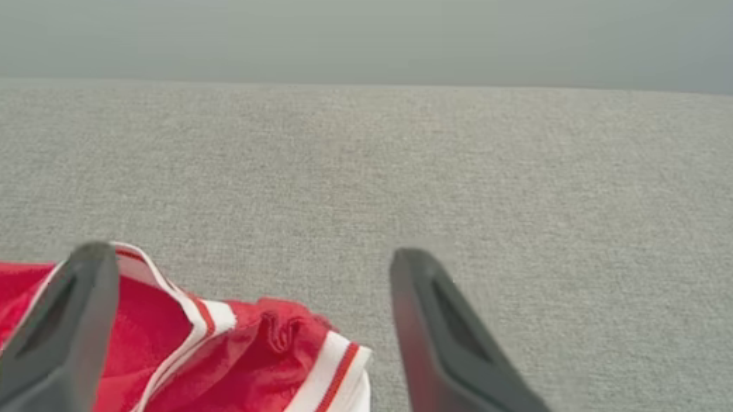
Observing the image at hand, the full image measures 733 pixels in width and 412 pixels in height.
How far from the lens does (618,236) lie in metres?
0.36

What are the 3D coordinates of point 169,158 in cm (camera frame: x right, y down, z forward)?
(-11.0, -2.7, 37.6)

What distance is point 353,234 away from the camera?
0.34 metres

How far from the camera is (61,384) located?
76mm

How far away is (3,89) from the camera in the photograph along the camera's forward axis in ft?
1.45

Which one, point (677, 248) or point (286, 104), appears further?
point (286, 104)

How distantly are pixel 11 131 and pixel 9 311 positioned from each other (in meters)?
0.18

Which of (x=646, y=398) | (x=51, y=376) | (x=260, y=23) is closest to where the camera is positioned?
(x=51, y=376)

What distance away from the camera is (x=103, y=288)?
93 mm

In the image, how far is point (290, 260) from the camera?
318 mm

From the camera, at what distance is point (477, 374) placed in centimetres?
8.6

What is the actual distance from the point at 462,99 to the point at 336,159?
12.8cm

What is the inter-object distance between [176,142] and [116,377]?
0.631 ft

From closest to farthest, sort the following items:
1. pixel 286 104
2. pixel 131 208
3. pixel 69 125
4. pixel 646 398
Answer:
pixel 646 398 < pixel 131 208 < pixel 69 125 < pixel 286 104

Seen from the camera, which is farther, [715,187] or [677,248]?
[715,187]

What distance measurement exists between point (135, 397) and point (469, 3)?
53.3cm

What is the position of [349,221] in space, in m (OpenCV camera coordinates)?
(-0.009, 0.008, 0.345)

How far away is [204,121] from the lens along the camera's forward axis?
0.42 meters

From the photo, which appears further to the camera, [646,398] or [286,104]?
[286,104]

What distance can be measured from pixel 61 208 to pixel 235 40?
383 mm

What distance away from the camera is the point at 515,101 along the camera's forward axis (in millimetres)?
480

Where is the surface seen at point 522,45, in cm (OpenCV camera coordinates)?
(14.3, -15.1, 68.7)

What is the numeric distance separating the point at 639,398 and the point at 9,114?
0.37m
